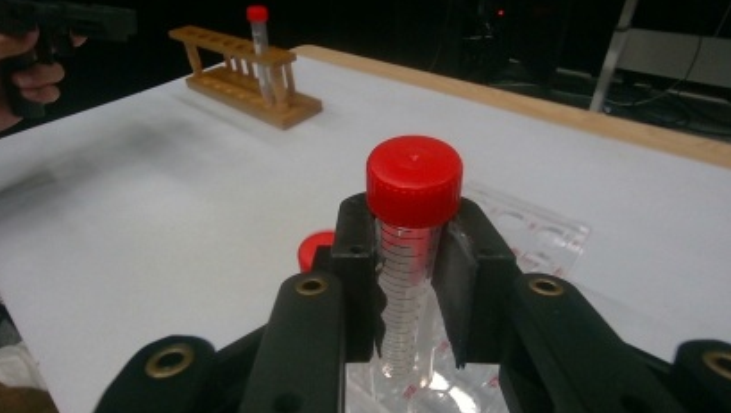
**So which is further, the point at (131, 83) or the point at (258, 108)?**
The point at (131, 83) is deeper.

**Which has the larger distance to the camera, the point at (115, 206) or the point at (640, 43)?**
My answer is the point at (640, 43).

**what depth is the point at (124, 193) at
Give it in cm.**
It's roughly 39.4 centimeters from the lens.

**If you measured straight from the point at (124, 193) to the point at (640, 43) with a ruler, what would you get in cm?**
It comes to 174.1 centimeters.

**Is the point at (722, 208) less than 14 centimeters from the camera? Return a boolean.**
False

**In three-dimensional space, how far apart are the point at (722, 208) and the point at (258, 108) in cm?**
About 49.3 centimeters apart.

**Estimate how far from the lens the point at (576, 126) is. Give it in cm.**
Depth: 48.5 centimeters.

**I'd like to know the distance between the point at (115, 206) and the point at (576, 126). Give it in cm.**
The distance is about 53.1 centimeters.

